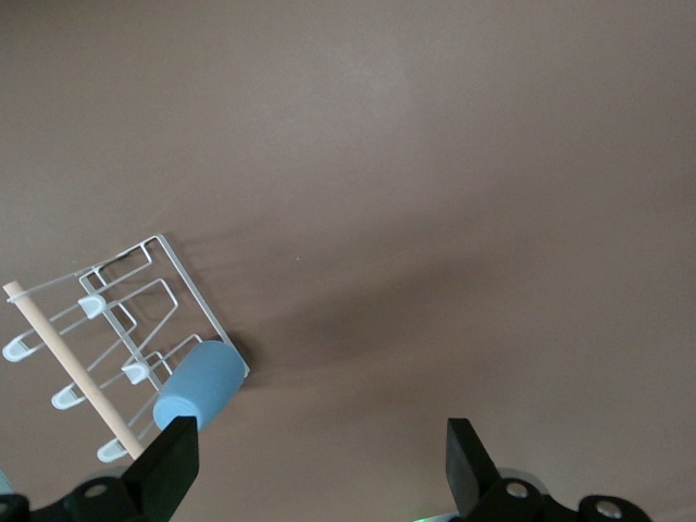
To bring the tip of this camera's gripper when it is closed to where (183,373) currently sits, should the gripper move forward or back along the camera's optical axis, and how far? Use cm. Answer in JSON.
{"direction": "forward", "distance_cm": 30.7}

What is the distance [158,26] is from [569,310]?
0.60m

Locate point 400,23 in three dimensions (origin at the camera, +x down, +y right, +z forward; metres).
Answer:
(-0.266, 0.054, 0.460)

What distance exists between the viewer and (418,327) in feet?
1.84

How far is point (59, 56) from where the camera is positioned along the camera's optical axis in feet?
1.60

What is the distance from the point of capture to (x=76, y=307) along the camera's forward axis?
0.58 m

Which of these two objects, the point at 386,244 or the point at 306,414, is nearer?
the point at 386,244

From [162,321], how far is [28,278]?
0.711ft

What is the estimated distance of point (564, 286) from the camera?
535 millimetres

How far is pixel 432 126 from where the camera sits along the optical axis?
0.49 meters

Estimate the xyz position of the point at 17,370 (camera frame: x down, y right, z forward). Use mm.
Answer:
(153, -489, 613)

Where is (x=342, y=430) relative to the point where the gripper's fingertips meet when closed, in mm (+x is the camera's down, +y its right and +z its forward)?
(178, -3, 449)

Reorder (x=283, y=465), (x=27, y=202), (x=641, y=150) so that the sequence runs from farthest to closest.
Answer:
1. (x=283, y=465)
2. (x=27, y=202)
3. (x=641, y=150)

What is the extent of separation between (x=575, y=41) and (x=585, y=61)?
2.4 centimetres

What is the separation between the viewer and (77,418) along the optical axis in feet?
2.07

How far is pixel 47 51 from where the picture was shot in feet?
1.60

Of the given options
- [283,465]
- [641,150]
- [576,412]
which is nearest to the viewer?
[641,150]

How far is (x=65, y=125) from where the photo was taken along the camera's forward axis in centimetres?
51.1

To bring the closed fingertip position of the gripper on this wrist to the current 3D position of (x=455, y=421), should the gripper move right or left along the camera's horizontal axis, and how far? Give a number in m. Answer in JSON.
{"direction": "right", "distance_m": 0.047}

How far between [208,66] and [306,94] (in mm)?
117

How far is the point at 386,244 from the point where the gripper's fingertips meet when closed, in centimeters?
38.2

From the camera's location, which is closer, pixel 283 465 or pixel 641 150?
pixel 641 150

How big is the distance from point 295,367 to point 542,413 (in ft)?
1.16

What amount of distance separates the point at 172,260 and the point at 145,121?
6.84 inches

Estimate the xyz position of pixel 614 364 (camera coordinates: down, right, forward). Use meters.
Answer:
(0.134, 0.355, 0.563)

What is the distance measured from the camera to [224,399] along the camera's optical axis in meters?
0.48

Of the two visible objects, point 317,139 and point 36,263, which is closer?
point 317,139
